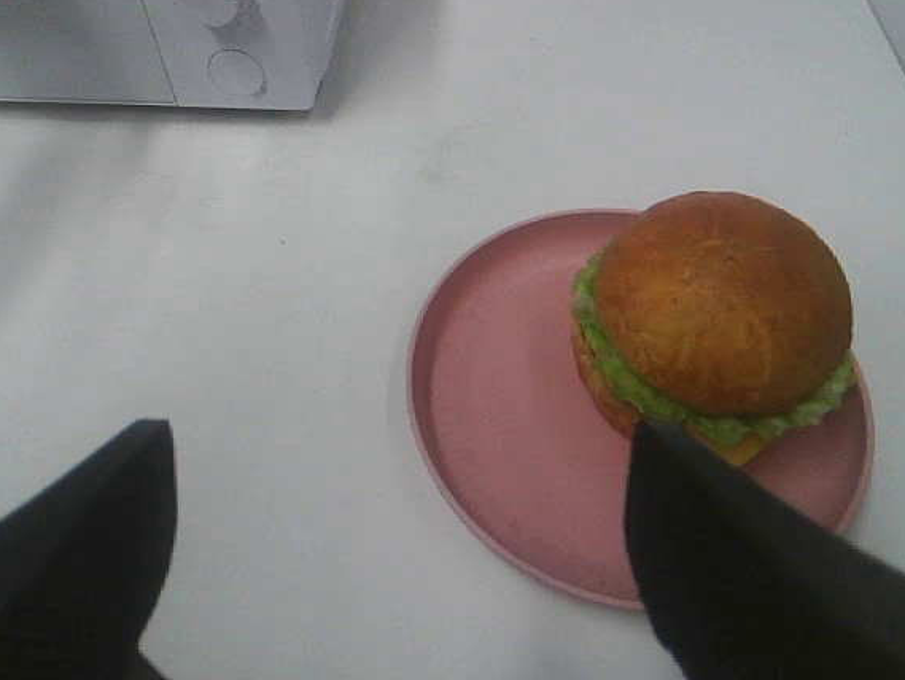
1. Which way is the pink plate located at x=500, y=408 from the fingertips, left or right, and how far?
Right: 0.052 m
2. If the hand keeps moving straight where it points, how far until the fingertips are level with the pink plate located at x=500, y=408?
0.236 m
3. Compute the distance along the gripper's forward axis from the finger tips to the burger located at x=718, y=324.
0.176 m
